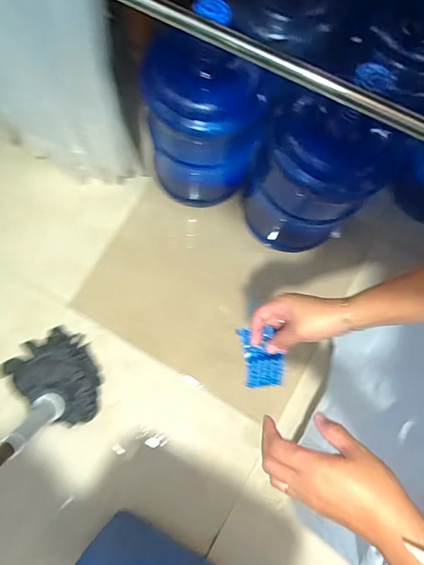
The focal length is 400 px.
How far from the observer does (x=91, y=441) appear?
927 mm

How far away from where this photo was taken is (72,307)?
0.981 metres

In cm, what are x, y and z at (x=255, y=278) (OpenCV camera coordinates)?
(11.0, -1.0, 106.8)

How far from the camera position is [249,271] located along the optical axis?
1070mm

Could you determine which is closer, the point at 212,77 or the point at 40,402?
the point at 212,77

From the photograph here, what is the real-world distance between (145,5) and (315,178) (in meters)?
0.381

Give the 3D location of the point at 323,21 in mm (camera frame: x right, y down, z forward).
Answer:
(221, -530, 843)

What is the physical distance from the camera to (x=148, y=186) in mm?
1074

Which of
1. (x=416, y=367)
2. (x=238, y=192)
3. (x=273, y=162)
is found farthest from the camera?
(x=238, y=192)

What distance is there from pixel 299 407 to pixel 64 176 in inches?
32.87

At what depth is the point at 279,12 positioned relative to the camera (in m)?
0.784

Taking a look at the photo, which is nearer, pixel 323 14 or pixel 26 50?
pixel 26 50

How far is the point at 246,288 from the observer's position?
1062 millimetres

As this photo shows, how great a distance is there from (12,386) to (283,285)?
73.1 centimetres

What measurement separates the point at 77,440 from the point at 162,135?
0.721 m

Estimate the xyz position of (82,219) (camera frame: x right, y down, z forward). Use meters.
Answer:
(-0.348, -0.166, 1.034)

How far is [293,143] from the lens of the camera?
723 mm

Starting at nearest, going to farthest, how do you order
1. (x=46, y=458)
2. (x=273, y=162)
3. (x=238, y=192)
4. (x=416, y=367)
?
(x=416, y=367), (x=273, y=162), (x=46, y=458), (x=238, y=192)

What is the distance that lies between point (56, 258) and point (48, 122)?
33.0 cm

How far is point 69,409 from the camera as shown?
86.7cm

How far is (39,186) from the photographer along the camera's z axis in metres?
1.021

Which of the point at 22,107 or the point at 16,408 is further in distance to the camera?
the point at 16,408

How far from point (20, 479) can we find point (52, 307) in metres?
0.404
